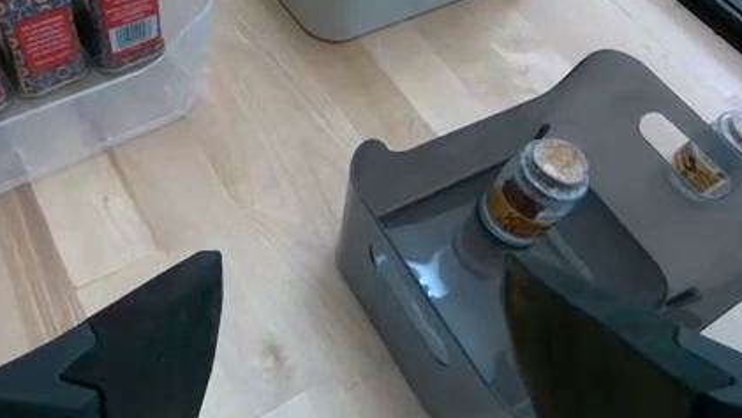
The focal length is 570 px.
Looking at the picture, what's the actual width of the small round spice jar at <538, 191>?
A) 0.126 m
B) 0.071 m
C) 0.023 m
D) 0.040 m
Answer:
D) 0.040 m
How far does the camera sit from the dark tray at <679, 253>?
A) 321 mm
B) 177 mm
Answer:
A) 321 mm
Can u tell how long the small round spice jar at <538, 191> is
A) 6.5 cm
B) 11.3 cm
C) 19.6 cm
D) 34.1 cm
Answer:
A) 6.5 cm
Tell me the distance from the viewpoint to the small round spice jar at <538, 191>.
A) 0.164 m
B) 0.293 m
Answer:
B) 0.293 m
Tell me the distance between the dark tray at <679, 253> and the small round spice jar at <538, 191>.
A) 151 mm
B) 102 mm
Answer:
B) 102 mm
